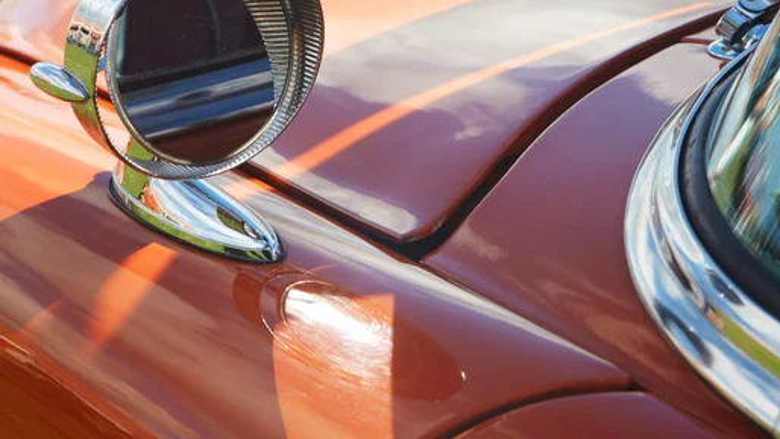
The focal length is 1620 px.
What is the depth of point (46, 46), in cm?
108.3
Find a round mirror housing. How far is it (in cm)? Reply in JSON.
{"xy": [191, 76], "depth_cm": 79.4}
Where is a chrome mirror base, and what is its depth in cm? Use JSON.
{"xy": [196, 216], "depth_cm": 78.2}
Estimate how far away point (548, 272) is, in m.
0.76
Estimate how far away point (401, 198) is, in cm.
83.3
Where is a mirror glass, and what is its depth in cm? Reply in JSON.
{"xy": [196, 55], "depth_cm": 78.8}
